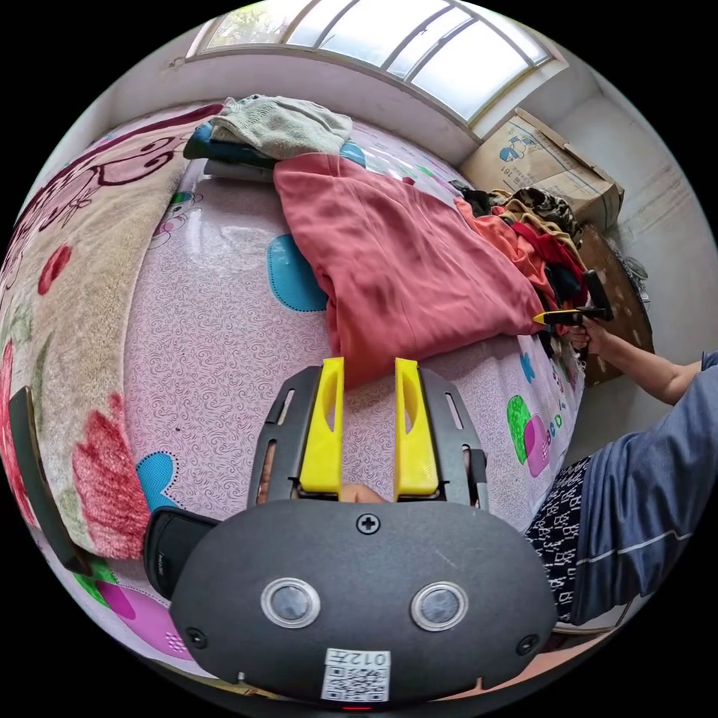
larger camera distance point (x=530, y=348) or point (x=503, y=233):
point (x=503, y=233)
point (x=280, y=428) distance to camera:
0.079 meters
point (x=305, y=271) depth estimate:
0.244 meters
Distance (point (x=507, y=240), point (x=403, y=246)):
0.696 meters
